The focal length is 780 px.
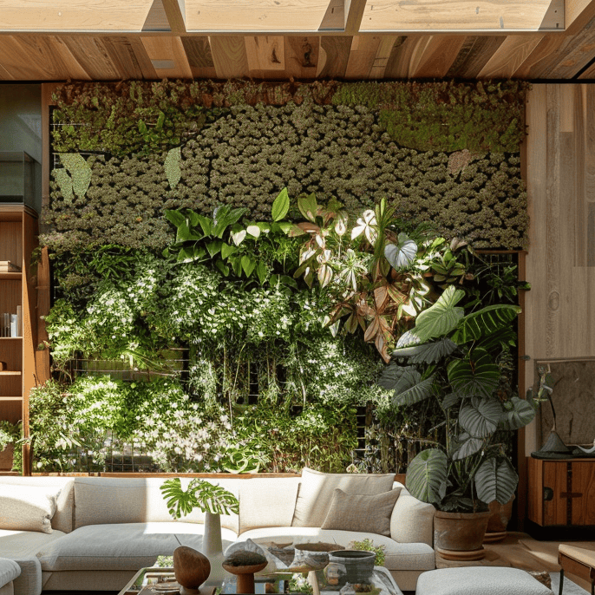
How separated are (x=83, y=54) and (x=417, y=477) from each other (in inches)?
166

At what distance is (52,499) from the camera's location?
539cm

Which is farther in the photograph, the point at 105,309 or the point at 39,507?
the point at 105,309

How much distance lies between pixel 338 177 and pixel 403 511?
316 centimetres

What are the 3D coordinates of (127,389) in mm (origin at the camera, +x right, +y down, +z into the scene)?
(-1449, 791, 6605)

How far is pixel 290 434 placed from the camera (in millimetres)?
6517

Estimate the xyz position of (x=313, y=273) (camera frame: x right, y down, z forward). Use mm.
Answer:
(135, -197, 6604)

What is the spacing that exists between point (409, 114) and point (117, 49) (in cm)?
255

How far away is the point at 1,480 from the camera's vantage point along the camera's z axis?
18.1ft

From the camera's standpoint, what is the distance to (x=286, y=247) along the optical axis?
667cm

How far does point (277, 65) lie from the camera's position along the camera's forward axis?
6.72 metres

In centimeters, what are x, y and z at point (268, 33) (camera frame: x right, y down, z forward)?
(-21, -194, 588)

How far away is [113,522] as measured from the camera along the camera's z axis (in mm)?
5397

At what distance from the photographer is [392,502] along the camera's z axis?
17.2 feet

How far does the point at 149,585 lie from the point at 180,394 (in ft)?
9.90

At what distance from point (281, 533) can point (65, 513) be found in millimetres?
1582

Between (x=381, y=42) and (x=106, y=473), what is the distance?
164 inches

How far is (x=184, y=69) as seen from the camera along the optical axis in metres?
6.83

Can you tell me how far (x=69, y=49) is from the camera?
625cm

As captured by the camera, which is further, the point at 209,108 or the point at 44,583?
the point at 209,108
